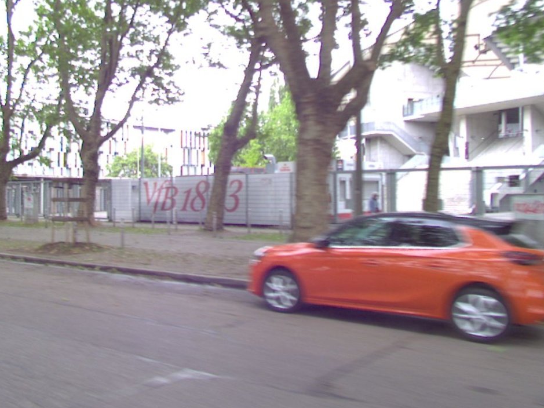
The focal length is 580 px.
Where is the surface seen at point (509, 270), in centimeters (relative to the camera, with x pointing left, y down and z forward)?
(-252, 69, 677)

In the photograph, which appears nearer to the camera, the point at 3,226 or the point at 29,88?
the point at 3,226

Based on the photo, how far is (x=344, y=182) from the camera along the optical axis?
31.6 meters

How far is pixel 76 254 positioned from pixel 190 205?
15.5 m

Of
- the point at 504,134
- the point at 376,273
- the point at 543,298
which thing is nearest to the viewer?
the point at 543,298

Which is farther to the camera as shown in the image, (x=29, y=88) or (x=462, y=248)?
(x=29, y=88)

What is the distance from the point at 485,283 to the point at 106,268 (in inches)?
335

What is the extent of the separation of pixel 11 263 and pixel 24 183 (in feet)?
112

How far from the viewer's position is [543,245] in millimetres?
7172

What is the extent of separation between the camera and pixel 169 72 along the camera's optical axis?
30998mm

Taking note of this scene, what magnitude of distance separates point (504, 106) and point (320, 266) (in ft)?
190

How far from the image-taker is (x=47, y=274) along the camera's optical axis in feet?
38.3

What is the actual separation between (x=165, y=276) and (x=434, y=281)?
6.28 meters

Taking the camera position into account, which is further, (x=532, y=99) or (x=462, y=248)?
(x=532, y=99)

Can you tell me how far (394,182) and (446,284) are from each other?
714 inches

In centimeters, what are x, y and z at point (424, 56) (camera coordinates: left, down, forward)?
(-574, -554, 2335)

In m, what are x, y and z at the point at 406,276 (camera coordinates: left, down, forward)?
(-1.58, 0.84, 7.32)

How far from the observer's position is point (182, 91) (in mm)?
30008

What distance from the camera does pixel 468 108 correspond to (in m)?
62.0

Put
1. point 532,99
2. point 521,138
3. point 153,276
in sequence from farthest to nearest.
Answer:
point 521,138, point 532,99, point 153,276

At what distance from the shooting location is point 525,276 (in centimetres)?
671

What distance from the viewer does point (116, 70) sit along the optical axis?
25.7 m

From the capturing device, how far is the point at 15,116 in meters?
33.8
